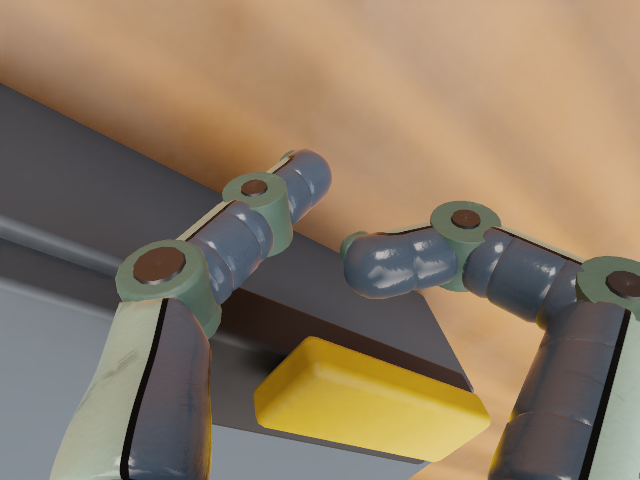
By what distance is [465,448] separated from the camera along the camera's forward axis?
0.374 metres

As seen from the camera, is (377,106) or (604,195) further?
(604,195)

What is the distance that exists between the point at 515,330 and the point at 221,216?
0.256 m

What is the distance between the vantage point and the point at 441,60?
161mm

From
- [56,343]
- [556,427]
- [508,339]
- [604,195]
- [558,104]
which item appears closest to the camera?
[556,427]

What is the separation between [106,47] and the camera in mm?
137

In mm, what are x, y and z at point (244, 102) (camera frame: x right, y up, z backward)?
(-26, 48, -156)

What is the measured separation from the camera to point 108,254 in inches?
4.45

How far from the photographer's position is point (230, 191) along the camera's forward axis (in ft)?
0.259

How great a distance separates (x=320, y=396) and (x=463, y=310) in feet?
0.655

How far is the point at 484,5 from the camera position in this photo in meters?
0.153

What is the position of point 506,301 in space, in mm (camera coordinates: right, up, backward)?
(27, -9, -64)

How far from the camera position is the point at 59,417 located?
12.4cm

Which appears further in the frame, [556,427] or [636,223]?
[636,223]

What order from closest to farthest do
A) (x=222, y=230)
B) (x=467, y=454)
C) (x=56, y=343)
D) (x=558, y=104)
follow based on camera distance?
1. (x=222, y=230)
2. (x=56, y=343)
3. (x=558, y=104)
4. (x=467, y=454)

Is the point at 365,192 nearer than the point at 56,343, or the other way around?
the point at 56,343

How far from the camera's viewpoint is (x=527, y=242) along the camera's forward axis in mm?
64

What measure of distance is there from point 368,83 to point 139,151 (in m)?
0.085

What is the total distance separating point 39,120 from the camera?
0.134m

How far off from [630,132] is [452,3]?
11.1 cm

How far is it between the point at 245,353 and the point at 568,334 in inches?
2.03

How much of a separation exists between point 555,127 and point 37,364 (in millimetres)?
202

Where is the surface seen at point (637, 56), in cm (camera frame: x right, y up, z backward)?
(12.5, 7.2, -17.7)
